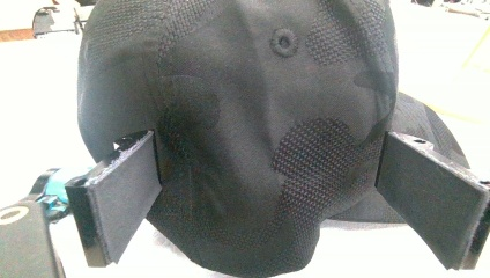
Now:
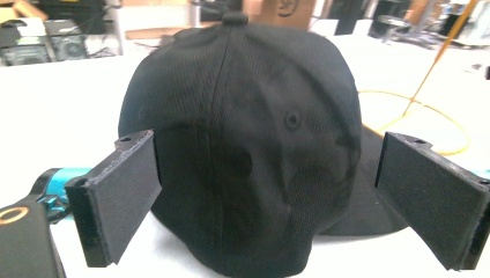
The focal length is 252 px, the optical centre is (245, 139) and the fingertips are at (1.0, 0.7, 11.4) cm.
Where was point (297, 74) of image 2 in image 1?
out of view
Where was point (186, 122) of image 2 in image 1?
[128, 49]
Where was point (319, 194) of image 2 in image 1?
[329, 159]
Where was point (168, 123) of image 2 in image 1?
[108, 54]
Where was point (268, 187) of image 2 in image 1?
[247, 144]
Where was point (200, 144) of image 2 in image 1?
[147, 79]
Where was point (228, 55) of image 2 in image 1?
out of view
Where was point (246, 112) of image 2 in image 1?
[212, 30]
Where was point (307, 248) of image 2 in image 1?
[313, 236]
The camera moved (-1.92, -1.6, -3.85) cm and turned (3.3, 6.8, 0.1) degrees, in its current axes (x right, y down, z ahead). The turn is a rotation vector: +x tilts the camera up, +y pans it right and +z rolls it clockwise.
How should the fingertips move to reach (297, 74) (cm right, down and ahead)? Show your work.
Match in image 1: out of view, so can't triangulate
Depth by eye ≈ 12.2 cm
Right of the camera = (x - centre x) × depth / focal length = (297 - 245) × 12.2 / 252 = 2.5 cm
Down from the camera = (y - centre y) × depth / focal length = (74 - 139) × 12.2 / 252 = -3.1 cm
From the fingertips = (right, down, depth) - fingertips = (2.5, -3.1, 12.2) - (1.0, 0.7, 11.4) = (1.5, -3.8, 0.8) cm
Between the fingers? no
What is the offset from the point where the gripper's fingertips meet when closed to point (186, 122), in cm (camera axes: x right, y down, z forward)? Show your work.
Match in image 1: (128, 49)
Lens distortion: small
Corrected for the turn = (128, 49) rotated by (-3.3, -6.8, -0.1) degrees = (92, 60)
Parallax in x = 92 - 186 = -94 px
Pixels from centre = 92 - 245 = -153 px
Depth = (focal length × move right - pixels from centre × move ahead) / parallax = (252 × (-1.92) - (-153) × (-3.85)) / (-94) = (-483.84 - 589.05) / (-94) = -1072.89 / (-94) = 11.4 cm
Right of the camera = (x - centre x) × depth / focal length = (186 - 245) × 11.4 / 252 = -2.7 cm
Down from the camera = (y - centre y) × depth / focal length = (122 - 139) × 11.4 / 252 = -0.8 cm
From the fingertips = (right, down, depth) - fingertips = (-2.7, -0.8, 11.4) - (1.0, 0.7, 11.4) = (-3.7, -1.5, 0.0) cm
Between the fingers? maybe
